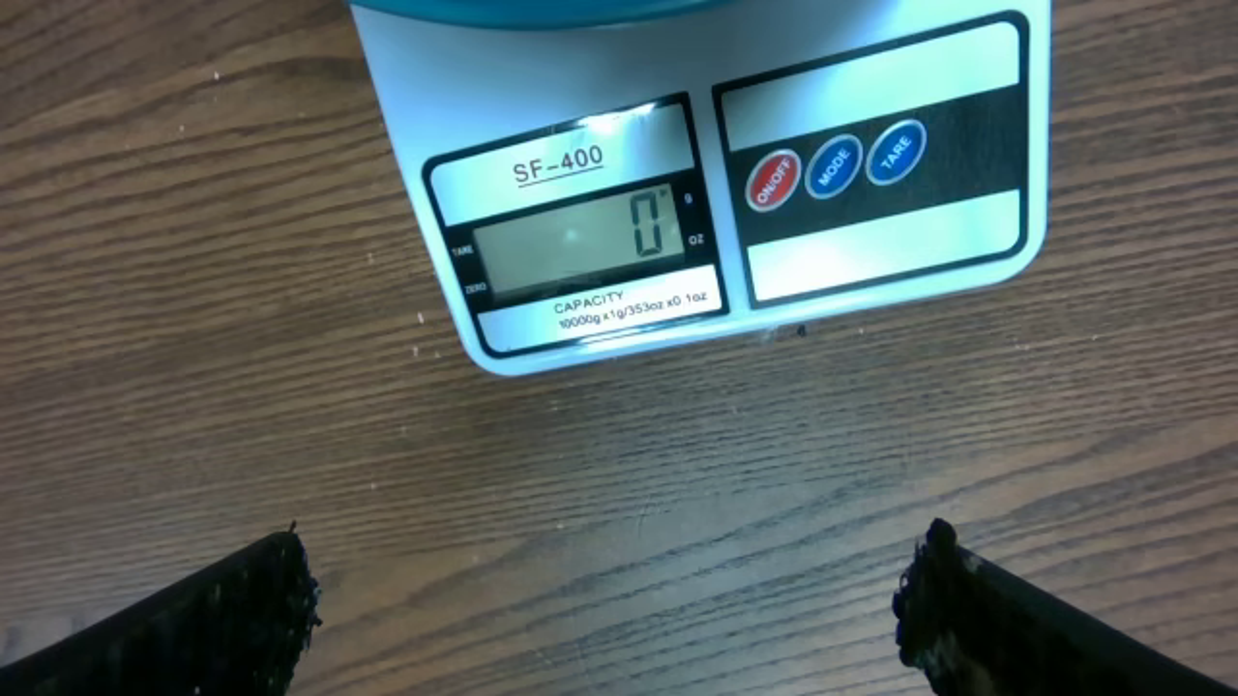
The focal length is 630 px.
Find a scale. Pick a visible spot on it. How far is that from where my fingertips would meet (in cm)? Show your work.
Where the fingertips would meet: pixel (615, 571), depth ≈ 9.5 cm
Scale: pixel (745, 165), depth ≈ 15.0 cm
Forward = object depth − fingertip depth = 15.0 − 9.5 = 5.5 cm
Right of the fingertips ≈ 3.1 cm
Down from the fingertips ≈ -7.8 cm
Distance = √(forward² + right² + down²) = √(5.5² + 3.1² + (-7.8)²) = 10.0 cm
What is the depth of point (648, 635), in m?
0.214
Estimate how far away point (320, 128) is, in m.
0.177
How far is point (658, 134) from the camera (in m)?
0.149
